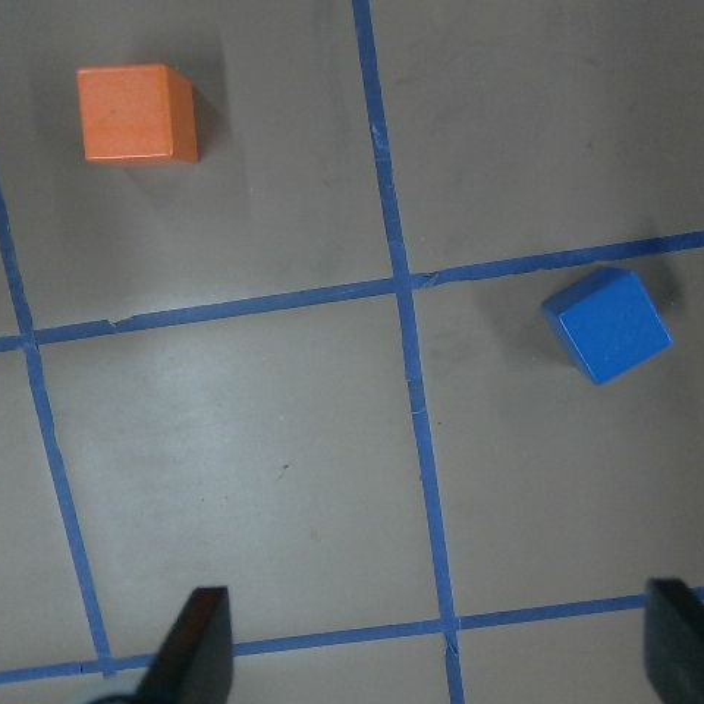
### Horizontal and vertical move so the jaws point at the blue block?
A. right 113 mm; up 50 mm B. right 113 mm; down 50 mm C. left 113 mm; down 50 mm D. left 113 mm; up 50 mm
A. right 113 mm; up 50 mm

### Along the tool's pointing axis, how far past the tip is the blue block?
A. 229 mm B. 143 mm
A. 229 mm

